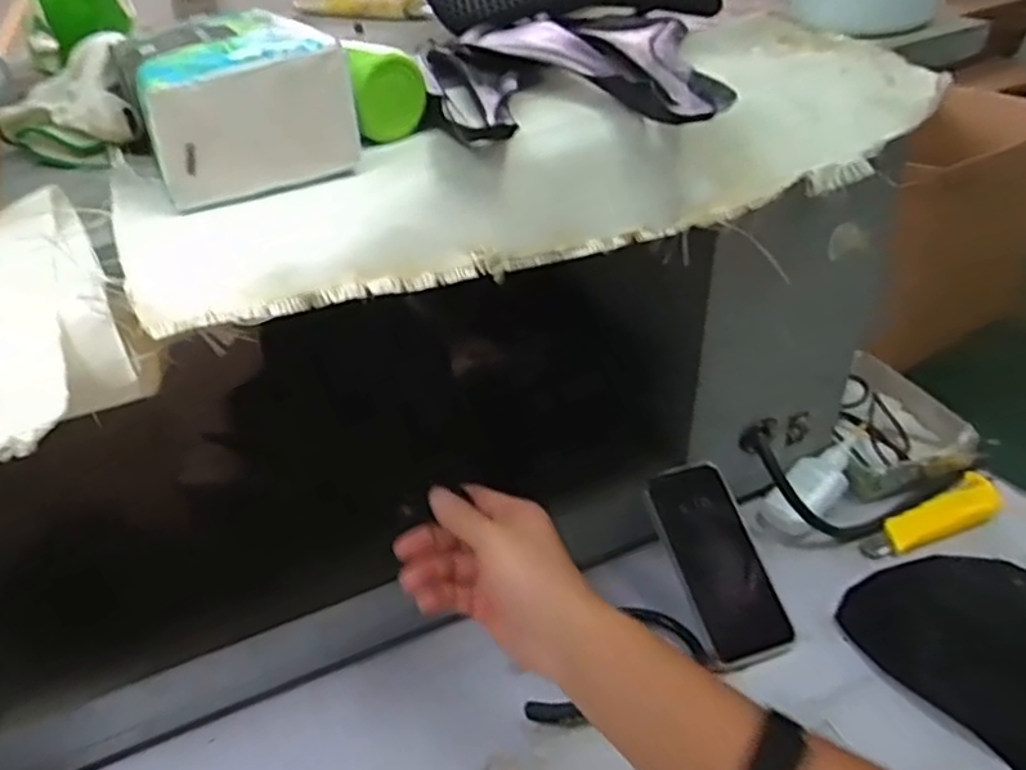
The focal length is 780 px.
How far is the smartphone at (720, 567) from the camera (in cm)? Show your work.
Edge pixels: (675, 468), (760, 660)
Real size across the line of sight ~ 17.8 cm
Apparent size = sqrt((760 - 675)**2 + (660 - 468)**2) = 210 px
Distance = focal length * real size / apparent size = 780 * 17.8 / 210 = 66.1 cm
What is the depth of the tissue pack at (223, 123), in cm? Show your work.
Edge pixels: (146, 129), (351, 76)
Real size across the line of sight ~ 11.6 cm
Apparent size = sqrt((351 - 146)**2 + (129 - 76)**2) = 212 px
Distance = focal length * real size / apparent size = 780 * 11.6 / 212 = 42.7 cm
